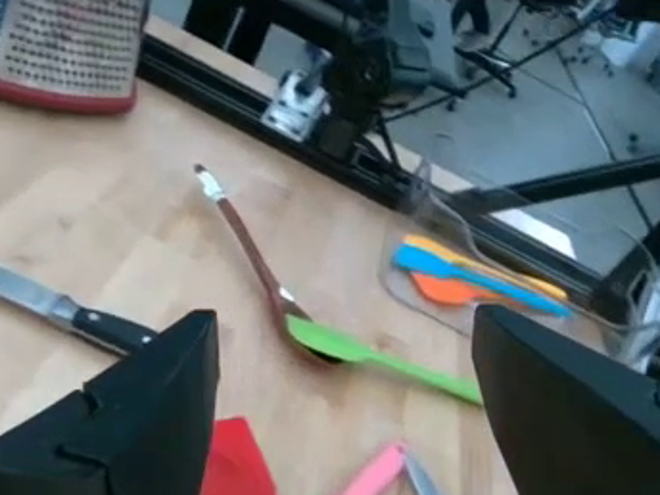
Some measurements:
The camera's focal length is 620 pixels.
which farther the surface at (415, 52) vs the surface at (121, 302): the surface at (415, 52)
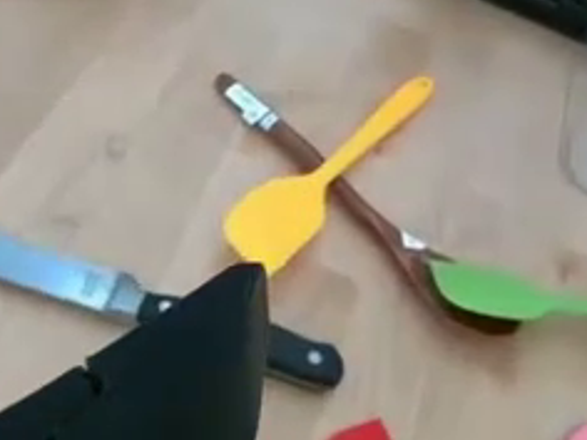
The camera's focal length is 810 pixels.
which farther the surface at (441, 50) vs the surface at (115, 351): the surface at (441, 50)
